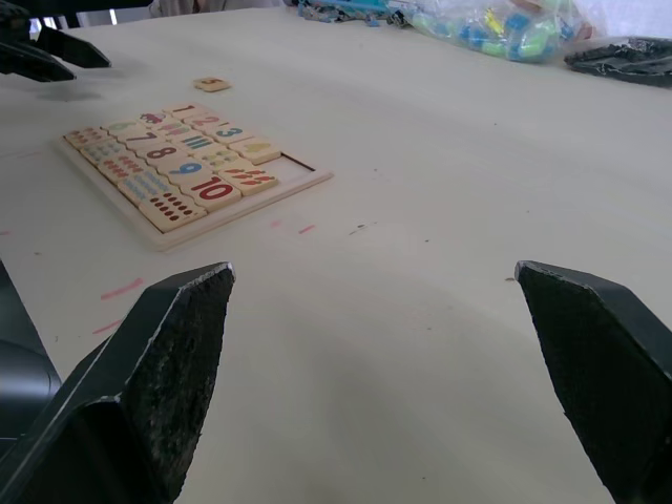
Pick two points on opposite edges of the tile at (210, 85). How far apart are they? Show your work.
Real size ≈ 3.8 cm
Opposite edges: (193, 85), (229, 85)
Apparent size = 229 − 193 = 36 px
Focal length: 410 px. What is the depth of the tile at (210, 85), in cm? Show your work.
Distance = focal length × real size ÷ apparent size = 410 × 3.8 ÷ 36 = 43.3 cm
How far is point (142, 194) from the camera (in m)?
0.255
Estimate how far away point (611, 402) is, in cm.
6.8
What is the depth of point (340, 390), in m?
0.153
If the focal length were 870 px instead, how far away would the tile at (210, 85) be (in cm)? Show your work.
Distance = focal length × real size ÷ apparent size = 870 × 3.8 ÷ 36 = 91.8 cm
